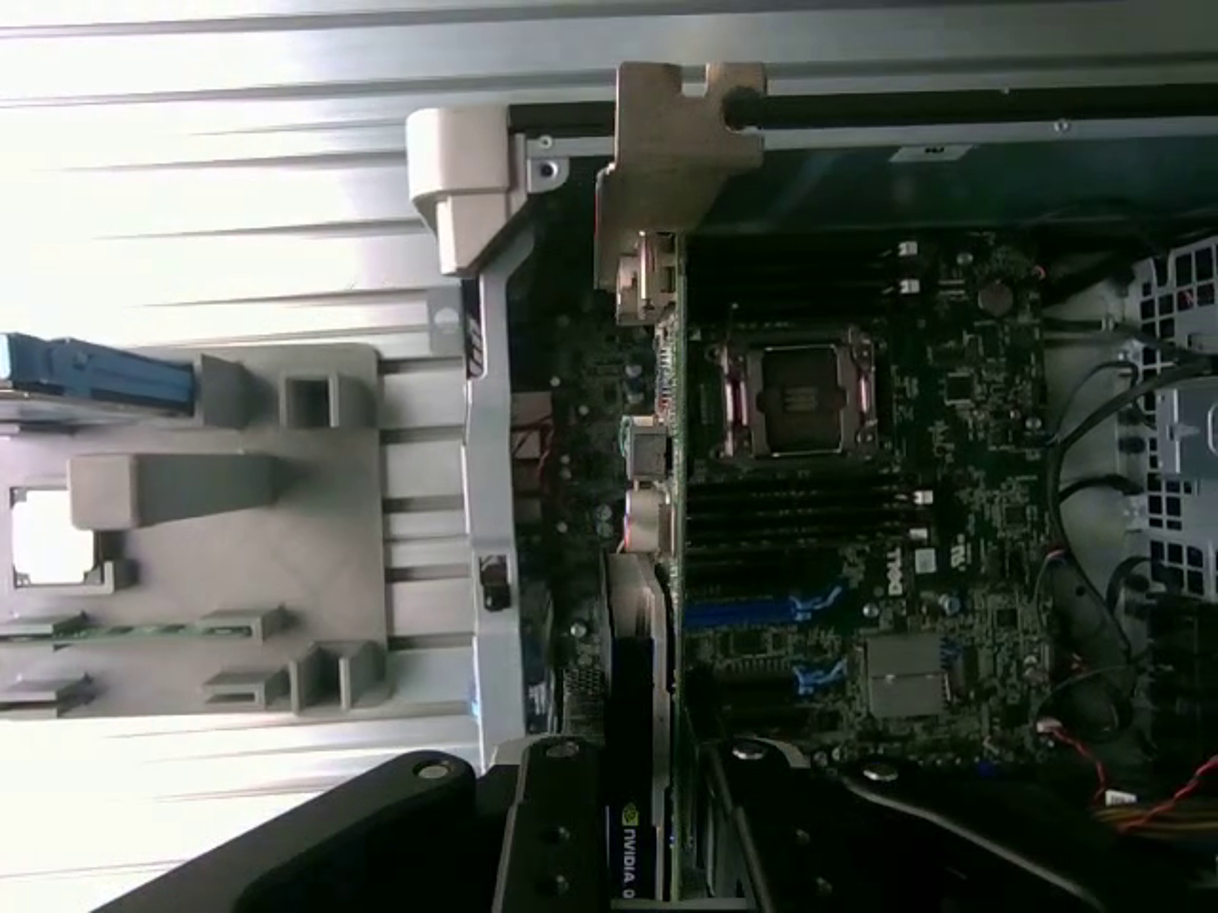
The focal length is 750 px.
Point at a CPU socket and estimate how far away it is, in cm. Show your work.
Pixel: (796, 388)
Endpoints: (723, 401), (873, 390)
Size in pixels = sqrt((873 - 723)**2 + (401 - 390)**2) = 150 px
True size ~ 8.4 cm
Depth = focal length * true size / size in pixels = 750 * 8.4 / 150 = 42.0 cm
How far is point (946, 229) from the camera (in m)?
0.420
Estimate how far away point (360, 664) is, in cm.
40.5
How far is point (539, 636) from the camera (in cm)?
31.0
